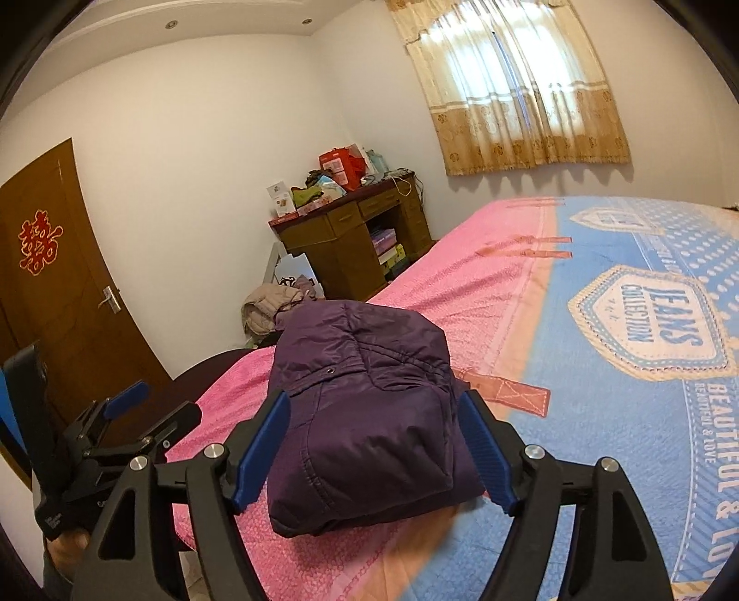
Prompt: Would pixel (x=338, y=524) be more than 0.1 m from the camera in this shot? Return a boolean.
Response: true

Prompt: Which is nearer to us in this shot, pixel (x=298, y=548) or pixel (x=257, y=195)?
Response: Should be pixel (x=298, y=548).

Prompt: What's the depth of pixel (x=569, y=140) in this frame?
Response: Maybe 1.29 m.

Prompt: Which of these is closer to the viewer: pixel (x=263, y=274) or pixel (x=405, y=406)?
Response: The nearer one is pixel (x=405, y=406).

Prompt: Please report the distance between the lens and pixel (x=535, y=102).
Response: Estimated at 1.27 m.

